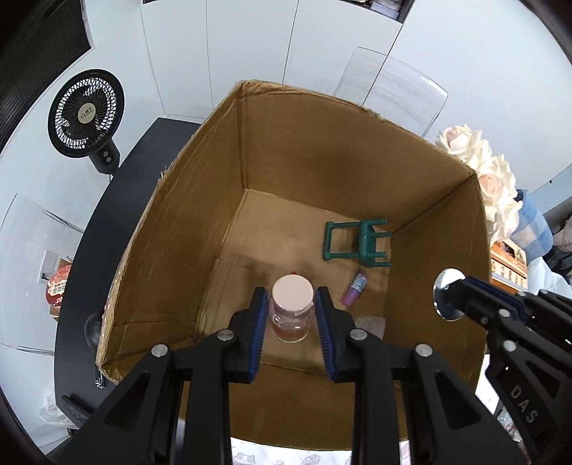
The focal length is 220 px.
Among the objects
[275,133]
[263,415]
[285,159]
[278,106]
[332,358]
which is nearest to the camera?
[332,358]

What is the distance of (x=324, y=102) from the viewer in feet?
0.58

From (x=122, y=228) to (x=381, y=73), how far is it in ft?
3.49

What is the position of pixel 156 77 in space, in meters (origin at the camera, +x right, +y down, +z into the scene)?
(-0.820, -0.972, 0.889)

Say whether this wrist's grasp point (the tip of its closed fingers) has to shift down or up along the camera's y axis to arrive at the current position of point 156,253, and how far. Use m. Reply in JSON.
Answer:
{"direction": "up", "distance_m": 0.021}

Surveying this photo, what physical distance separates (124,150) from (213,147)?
1424 mm

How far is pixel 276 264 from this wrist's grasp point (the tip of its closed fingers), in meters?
0.19

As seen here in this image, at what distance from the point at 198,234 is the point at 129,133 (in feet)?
4.61

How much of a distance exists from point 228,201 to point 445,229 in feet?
0.96

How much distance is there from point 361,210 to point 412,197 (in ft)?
0.29

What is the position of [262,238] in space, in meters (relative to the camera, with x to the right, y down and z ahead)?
(-0.043, 0.002, 0.332)

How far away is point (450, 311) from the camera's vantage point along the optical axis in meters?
0.11

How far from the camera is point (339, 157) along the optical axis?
241 mm

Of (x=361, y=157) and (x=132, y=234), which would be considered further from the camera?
(x=132, y=234)

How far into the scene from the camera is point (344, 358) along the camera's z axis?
6.8 cm

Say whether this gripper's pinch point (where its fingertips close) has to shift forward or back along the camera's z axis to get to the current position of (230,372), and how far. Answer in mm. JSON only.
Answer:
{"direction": "back", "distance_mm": 67}

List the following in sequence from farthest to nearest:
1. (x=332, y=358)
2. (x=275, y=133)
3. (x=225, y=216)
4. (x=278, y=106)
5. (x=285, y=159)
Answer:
(x=225, y=216) → (x=285, y=159) → (x=275, y=133) → (x=278, y=106) → (x=332, y=358)

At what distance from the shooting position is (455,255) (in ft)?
0.65

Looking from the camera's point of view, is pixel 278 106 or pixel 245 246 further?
pixel 245 246

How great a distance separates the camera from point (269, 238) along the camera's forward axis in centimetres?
33.4

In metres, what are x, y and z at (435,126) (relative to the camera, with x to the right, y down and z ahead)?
(0.754, -0.573, 0.858)

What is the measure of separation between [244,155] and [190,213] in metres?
0.12

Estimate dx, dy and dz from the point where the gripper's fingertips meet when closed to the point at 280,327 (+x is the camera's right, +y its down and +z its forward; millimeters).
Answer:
(-6, 19, -7)

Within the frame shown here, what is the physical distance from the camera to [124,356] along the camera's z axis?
10.7cm

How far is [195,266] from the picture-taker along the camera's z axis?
24.6 centimetres

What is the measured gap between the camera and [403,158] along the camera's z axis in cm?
21.0

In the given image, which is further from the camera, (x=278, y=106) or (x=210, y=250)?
(x=210, y=250)
